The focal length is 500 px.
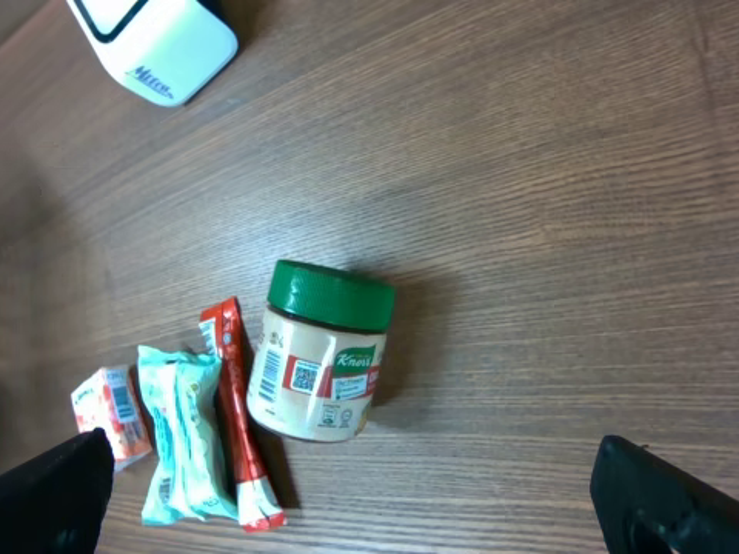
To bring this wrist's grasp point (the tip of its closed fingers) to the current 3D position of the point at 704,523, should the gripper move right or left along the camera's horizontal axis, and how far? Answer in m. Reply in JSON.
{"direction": "right", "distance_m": 0.048}

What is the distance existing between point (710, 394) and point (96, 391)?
15.42 inches

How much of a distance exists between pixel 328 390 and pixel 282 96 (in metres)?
0.21

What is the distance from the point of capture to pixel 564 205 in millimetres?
246

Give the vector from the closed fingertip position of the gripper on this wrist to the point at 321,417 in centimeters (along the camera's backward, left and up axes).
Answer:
(-14.8, 2.0, -3.4)

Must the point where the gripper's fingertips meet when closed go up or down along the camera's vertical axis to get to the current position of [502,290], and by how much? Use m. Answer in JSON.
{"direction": "up", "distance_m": 0.028}

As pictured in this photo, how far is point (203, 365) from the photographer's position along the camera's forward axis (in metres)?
0.33

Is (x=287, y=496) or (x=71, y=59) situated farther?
(x=71, y=59)

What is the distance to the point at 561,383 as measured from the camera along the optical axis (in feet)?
0.80

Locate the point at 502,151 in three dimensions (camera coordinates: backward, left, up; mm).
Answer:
(-263, -69, 66)

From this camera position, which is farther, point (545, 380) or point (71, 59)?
point (71, 59)

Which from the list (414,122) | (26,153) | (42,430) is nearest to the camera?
(414,122)

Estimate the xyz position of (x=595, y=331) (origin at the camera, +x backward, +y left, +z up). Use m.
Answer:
(-0.236, -0.105, -0.026)

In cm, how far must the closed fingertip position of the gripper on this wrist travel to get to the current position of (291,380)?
15.1

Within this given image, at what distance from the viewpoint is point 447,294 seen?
27.4 cm

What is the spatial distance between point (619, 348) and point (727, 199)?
0.253ft

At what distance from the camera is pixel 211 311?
358 millimetres

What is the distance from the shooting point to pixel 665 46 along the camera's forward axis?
0.748 ft

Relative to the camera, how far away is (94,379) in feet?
1.25

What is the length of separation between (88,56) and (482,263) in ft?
1.45

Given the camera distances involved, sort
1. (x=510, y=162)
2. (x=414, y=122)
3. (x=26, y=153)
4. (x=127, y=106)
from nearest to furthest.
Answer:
(x=510, y=162) < (x=414, y=122) < (x=127, y=106) < (x=26, y=153)

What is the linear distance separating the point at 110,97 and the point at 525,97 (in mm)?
378

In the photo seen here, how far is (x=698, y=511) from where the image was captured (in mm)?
68

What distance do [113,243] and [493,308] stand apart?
1.117 feet

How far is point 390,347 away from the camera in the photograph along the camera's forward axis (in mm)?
289

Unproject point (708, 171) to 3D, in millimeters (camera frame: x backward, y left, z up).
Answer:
(-218, -146, 45)

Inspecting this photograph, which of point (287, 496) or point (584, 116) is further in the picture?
point (287, 496)
